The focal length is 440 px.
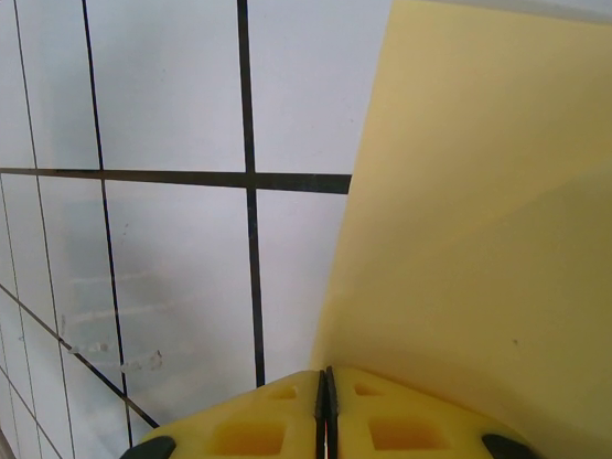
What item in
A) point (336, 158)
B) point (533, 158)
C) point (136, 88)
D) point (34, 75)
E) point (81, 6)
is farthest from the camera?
point (34, 75)

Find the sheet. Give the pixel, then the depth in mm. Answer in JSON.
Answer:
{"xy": [495, 237], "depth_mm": 66}

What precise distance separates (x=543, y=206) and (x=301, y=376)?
0.172 feet

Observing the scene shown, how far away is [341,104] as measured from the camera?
8.5 cm

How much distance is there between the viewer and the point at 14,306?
13.90 inches

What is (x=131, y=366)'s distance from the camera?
0.610 ft

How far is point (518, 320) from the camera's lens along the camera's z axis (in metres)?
0.065

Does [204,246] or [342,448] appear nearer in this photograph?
[342,448]

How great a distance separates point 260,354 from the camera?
0.116m

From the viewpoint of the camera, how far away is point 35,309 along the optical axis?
0.303 meters

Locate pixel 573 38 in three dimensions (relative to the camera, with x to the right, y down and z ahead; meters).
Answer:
(0.035, -0.025, 0.055)

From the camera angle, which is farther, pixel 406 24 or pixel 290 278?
pixel 290 278

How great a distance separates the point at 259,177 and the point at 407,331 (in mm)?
51

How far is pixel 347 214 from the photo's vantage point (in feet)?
0.286

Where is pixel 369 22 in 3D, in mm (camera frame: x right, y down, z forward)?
(12, -37, 78)

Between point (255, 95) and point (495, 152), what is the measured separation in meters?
0.059

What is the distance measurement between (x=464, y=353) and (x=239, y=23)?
0.287 ft

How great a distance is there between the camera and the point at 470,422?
66mm
